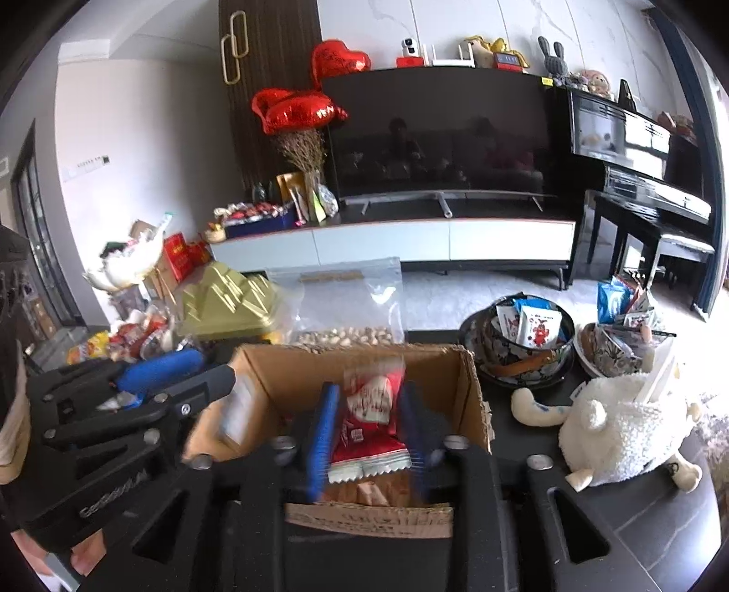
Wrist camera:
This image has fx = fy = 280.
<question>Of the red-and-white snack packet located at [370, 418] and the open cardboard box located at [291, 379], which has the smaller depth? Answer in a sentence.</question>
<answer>The red-and-white snack packet is the nearer one.</answer>
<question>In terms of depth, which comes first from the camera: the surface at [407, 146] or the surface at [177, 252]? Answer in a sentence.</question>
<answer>The surface at [407, 146] is closer to the camera.</answer>
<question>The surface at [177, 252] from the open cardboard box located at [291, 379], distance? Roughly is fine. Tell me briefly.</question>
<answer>approx 242 cm</answer>
